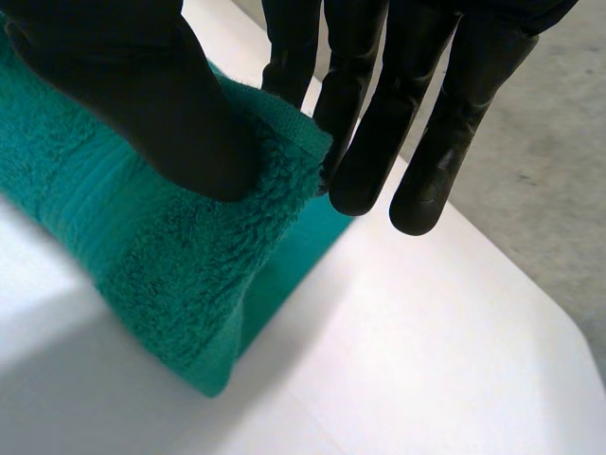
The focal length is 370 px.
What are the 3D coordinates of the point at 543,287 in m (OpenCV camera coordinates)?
(0.406, 0.105, 0.614)

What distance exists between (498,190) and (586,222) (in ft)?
0.43

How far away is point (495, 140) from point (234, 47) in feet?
1.43

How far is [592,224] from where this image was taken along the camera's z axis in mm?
560

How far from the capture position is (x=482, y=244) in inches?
23.29

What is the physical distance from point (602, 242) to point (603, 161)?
0.401ft

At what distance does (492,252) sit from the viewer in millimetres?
590

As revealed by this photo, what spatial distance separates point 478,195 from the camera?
2.041 ft

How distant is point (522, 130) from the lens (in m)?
0.57

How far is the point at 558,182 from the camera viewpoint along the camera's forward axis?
565 mm

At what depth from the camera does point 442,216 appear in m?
0.58

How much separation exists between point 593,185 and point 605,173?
0.02 meters

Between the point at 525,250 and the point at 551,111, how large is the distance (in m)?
0.22

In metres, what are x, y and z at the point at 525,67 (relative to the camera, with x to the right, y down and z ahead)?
(0.332, -0.231, 0.545)

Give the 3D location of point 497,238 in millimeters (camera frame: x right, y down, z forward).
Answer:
(334, 24, 627)

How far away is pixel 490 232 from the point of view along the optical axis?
24.78 inches

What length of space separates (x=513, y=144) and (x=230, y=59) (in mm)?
453

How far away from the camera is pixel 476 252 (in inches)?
21.90
